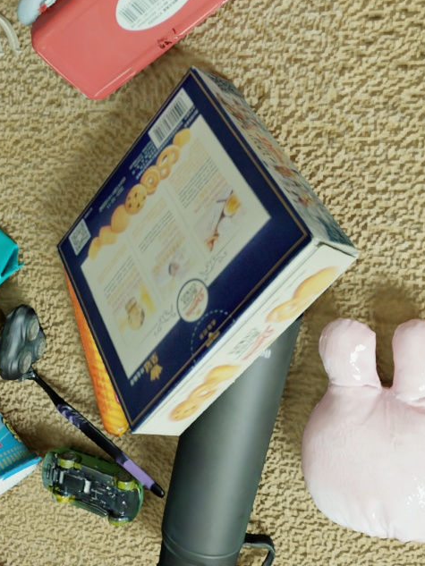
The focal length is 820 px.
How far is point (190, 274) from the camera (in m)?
0.530
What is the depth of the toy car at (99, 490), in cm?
67.8
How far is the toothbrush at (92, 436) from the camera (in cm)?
66.5
